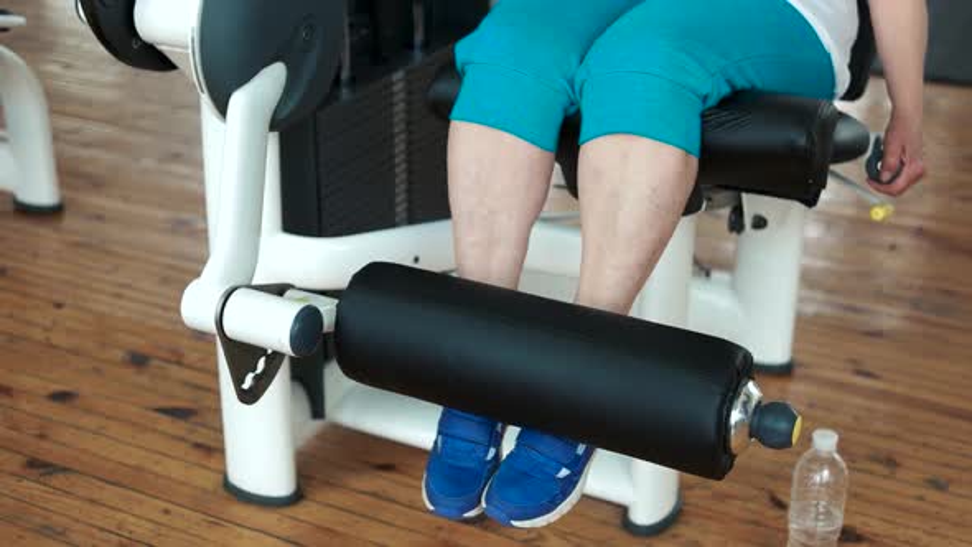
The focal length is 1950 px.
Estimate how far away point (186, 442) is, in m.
2.705
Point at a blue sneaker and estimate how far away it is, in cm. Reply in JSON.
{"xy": [537, 480], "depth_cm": 203.2}
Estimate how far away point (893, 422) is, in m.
2.843
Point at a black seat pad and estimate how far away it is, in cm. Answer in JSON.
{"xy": [738, 142], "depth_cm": 207.5}
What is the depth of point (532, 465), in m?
2.039
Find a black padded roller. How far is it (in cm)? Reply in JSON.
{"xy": [546, 366], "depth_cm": 184.0}
